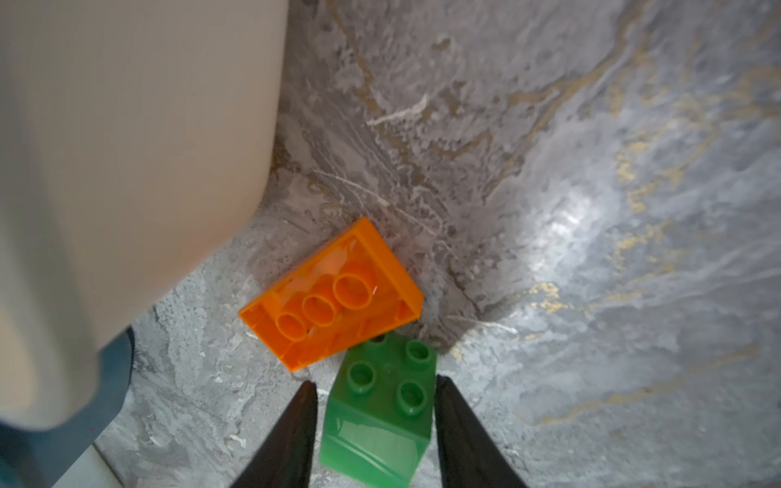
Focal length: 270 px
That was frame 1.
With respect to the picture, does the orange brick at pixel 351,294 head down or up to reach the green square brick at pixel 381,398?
down
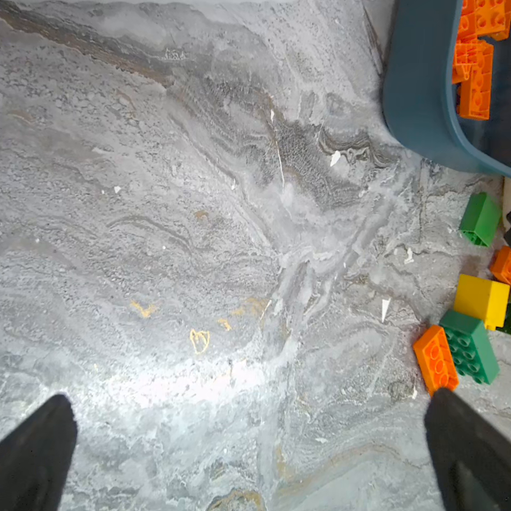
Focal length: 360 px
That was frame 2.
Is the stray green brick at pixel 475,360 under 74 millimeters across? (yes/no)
yes
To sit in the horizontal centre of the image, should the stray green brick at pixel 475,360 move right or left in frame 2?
left
